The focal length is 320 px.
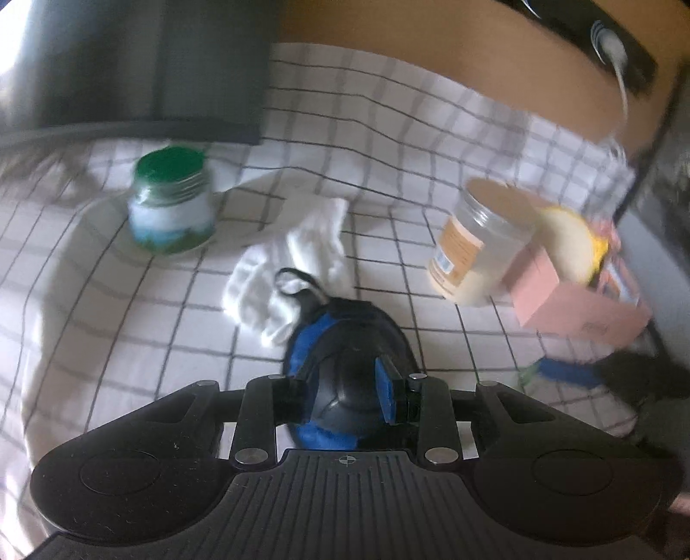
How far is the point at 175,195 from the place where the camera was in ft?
0.705

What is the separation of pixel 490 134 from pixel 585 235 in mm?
170

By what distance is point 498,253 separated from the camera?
0.791 feet

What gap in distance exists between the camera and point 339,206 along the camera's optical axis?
31.6cm

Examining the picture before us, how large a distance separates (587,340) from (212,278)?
39.2cm

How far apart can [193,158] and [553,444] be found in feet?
0.923

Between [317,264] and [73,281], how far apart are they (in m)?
0.210

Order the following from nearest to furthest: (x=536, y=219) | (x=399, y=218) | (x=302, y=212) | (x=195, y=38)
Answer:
(x=195, y=38) → (x=536, y=219) → (x=302, y=212) → (x=399, y=218)

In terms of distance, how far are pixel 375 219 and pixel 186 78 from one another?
246 millimetres

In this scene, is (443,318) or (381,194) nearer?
(443,318)

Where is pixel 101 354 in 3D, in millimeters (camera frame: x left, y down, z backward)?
(178, 49, -180)

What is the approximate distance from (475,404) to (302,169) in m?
0.305

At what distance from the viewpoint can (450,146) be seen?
36.8 centimetres

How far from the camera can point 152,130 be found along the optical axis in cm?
22.7

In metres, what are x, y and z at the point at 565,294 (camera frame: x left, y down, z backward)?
(-0.200, 0.007, -0.247)

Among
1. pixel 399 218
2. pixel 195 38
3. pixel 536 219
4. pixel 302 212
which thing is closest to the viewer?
pixel 195 38

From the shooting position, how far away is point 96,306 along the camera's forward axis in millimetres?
200

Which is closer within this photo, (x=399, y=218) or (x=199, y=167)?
(x=199, y=167)

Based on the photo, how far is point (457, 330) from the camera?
0.269m

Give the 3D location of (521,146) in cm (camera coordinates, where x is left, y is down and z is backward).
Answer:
(-24.5, -19.7, -37.4)

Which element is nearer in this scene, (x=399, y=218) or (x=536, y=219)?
(x=536, y=219)

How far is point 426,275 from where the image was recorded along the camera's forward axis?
1.017 feet

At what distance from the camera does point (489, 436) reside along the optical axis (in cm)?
7.1
